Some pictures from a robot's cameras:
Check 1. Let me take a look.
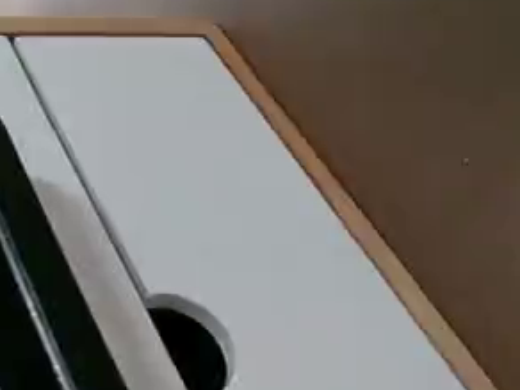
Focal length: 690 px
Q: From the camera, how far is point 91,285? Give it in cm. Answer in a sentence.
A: The camera's distance to point 91,285 comes out to 21 cm.
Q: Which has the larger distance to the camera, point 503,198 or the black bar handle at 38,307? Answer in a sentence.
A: Out of point 503,198 and the black bar handle at 38,307, the one further from the camera is point 503,198.
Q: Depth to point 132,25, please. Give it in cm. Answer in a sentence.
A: Looking through the camera, point 132,25 is about 33 cm away.
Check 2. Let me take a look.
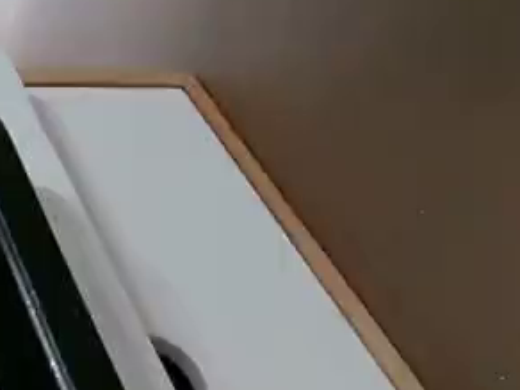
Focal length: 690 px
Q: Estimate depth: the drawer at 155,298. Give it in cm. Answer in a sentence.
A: In this image, the depth of the drawer at 155,298 is roughly 25 cm.
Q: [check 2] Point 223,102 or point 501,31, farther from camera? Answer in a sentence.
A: As for point 223,102 and point 501,31, the farther away is point 223,102.
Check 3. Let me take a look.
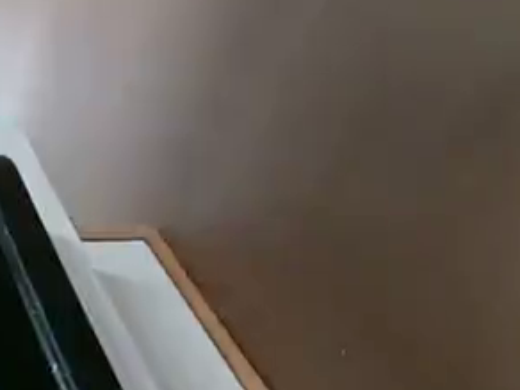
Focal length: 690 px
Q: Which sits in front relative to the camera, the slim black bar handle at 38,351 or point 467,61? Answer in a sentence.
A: From the camera's viewpoint, the closer of the slim black bar handle at 38,351 and point 467,61 is the slim black bar handle at 38,351.
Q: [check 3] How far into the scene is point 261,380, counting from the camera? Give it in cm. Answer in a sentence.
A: The camera's distance to point 261,380 comes out to 35 cm.
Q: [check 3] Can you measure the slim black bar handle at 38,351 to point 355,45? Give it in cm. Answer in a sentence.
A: The slim black bar handle at 38,351 and point 355,45 are 20 cm apart.
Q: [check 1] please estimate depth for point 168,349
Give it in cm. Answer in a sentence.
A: The photo places point 168,349 at a depth of 22 cm.
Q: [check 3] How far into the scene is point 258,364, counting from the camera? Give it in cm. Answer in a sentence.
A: Along the camera's viewing axis, point 258,364 is 36 cm out.
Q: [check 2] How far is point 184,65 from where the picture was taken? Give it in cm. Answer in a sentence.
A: Judging by eye, point 184,65 is 39 cm from the camera.
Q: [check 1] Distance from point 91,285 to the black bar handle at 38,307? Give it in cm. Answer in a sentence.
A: From the black bar handle at 38,307 to point 91,285 it is 4 cm.
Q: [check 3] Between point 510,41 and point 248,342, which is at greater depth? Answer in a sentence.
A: Comparing point 510,41 with point 248,342, the object at greater depth is point 248,342.
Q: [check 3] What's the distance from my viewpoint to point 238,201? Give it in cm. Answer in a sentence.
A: Point 238,201 sits 37 cm from the camera.
